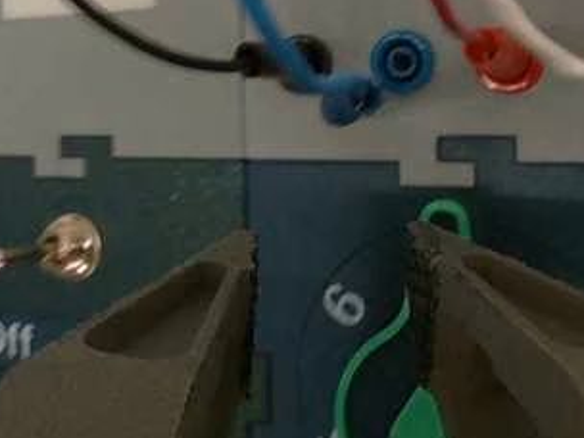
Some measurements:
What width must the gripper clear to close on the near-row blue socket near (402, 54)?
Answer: 0.013 m
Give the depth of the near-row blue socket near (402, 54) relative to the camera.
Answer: 0.175 m
